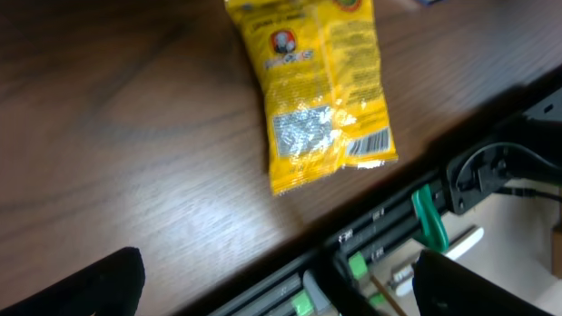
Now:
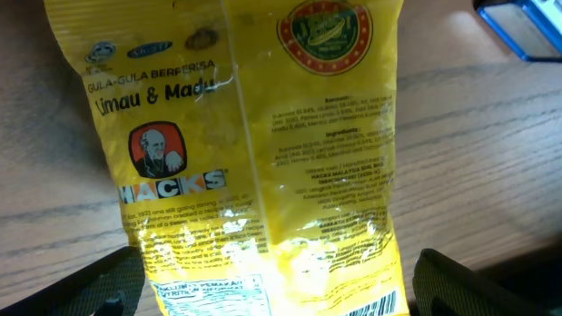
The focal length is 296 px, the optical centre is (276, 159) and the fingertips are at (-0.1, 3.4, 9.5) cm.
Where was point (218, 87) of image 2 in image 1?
[307, 14]
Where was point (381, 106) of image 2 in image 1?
[372, 23]
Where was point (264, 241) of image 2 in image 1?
[330, 84]
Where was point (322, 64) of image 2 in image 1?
[346, 7]
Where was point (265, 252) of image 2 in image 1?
[330, 90]
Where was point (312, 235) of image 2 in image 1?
[350, 82]
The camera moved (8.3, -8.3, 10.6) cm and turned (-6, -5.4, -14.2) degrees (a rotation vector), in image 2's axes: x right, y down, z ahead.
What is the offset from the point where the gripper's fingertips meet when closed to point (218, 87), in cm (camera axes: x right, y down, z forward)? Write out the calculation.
Same point in image 1: (307, 14)
Lens distortion: small
Without the rotation = (307, 14) rotated by (6, 5.4, 14.2) degrees = (380, -13)
Disparity in x = 380 - 218 = 162 px
Pixels from centre = 380 - 276 = 104 px
Depth = (focal length × move right - pixels from centre × move ahead) / disparity = (296 × 8.3 - 104 × 10.6) / 162 = (2456.8 - 1102.4) / 162 = 1354.4 / 162 = 8.4 cm
Right of the camera = (x - centre x) × depth / focal length = (218 - 276) × 8.4 / 296 = -1.6 cm
Down from the camera = (y - centre y) × depth / focal length = (87 - 159) × 8.4 / 296 = -2.0 cm
Offset = (right, down, depth) - fingertips = (-1.6, -2.0, 8.4) - (-0.1, 3.4, 9.5) = (-1.5, -5.4, -1.1) cm
Would the fingertips close on that exact spot? no
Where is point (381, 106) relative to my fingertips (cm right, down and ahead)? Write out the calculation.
Same point in image 1: (372, 23)
Lens distortion: small
Without the rotation = (372, 23) rotated by (6, 5.4, 14.2) degrees = (448, 12)
Disparity in y = 12 - 106 = -94 px
Pixels from centre = 12 - 159 = -147 px
Depth = (focal length × move down - pixels from centre × move ahead) / disparity = (296 × (-8.3) - (-147) × 10.6) / (-94) = (-2456.8 - (-1558.2)) / (-94) = -898.6 / (-94) = 9.6 cm
Right of the camera = (x - centre x) × depth / focal length = (381 - 276) × 9.6 / 296 = 3.4 cm
Down from the camera = (y - centre y) × depth / focal length = (106 - 159) × 9.6 / 296 = -1.7 cm
Offset = (right, down, depth) - fingertips = (3.4, -1.7, 9.6) - (-0.1, 3.4, 9.5) = (3.5, -5.1, 0.1) cm
Would the fingertips close on that exact spot? no
